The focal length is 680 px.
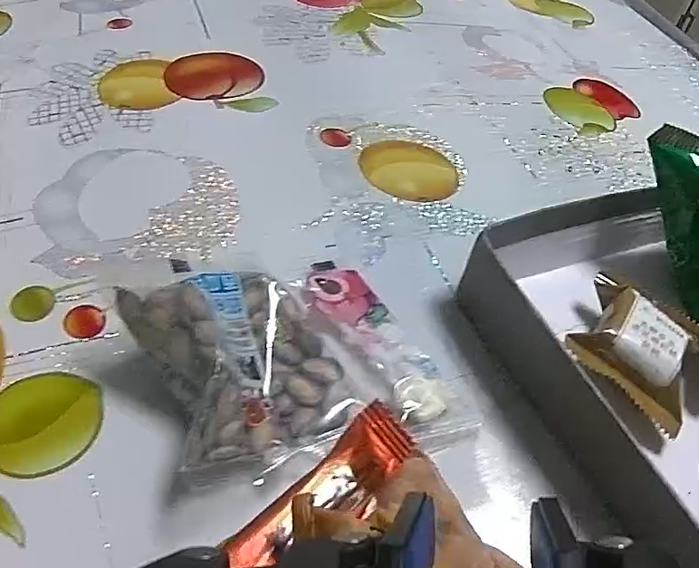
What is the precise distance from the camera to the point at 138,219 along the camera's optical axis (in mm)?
303

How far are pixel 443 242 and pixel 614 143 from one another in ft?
0.598

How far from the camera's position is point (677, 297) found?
32.4cm

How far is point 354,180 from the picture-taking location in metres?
0.347

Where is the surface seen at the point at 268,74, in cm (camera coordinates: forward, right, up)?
(40.8, -5.4, 13.1)

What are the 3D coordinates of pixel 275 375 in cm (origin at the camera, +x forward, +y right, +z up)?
(24.4, -2.7, -3.3)

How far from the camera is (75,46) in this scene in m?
0.404

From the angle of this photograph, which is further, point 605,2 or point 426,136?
point 605,2

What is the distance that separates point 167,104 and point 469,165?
0.581 feet

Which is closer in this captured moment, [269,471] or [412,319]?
[269,471]

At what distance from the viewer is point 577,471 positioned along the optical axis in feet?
0.801

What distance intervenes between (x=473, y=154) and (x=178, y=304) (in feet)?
0.715

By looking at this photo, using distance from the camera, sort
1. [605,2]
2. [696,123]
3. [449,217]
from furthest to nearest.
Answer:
[605,2], [696,123], [449,217]

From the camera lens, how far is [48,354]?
0.806 feet

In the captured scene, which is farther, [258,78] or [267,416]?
[258,78]

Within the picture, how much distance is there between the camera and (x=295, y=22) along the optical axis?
18.30 inches

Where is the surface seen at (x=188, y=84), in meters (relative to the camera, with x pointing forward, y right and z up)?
(0.386, -0.099, 0.120)

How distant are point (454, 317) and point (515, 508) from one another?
0.092 m

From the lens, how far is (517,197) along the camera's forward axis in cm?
36.1

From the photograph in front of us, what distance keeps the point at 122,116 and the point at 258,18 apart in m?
0.154

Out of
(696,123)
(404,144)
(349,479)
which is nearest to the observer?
(349,479)

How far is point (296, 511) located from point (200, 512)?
40mm

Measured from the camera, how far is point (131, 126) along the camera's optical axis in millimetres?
351
